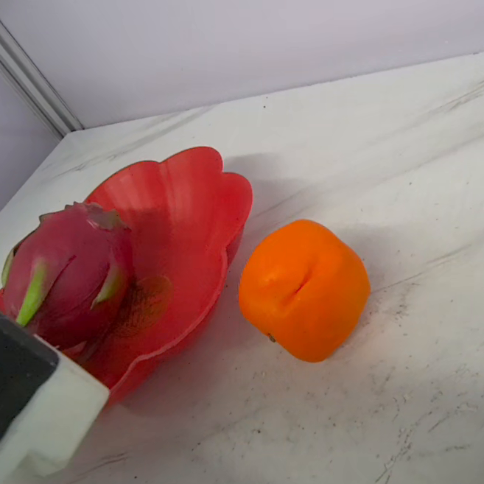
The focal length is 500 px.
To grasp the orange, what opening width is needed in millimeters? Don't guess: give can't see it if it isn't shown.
Around 72 millimetres

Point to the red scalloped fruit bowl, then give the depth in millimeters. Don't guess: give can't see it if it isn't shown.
(192, 203), 442 millimetres

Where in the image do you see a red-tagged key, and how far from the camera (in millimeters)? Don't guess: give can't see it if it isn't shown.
can't see it

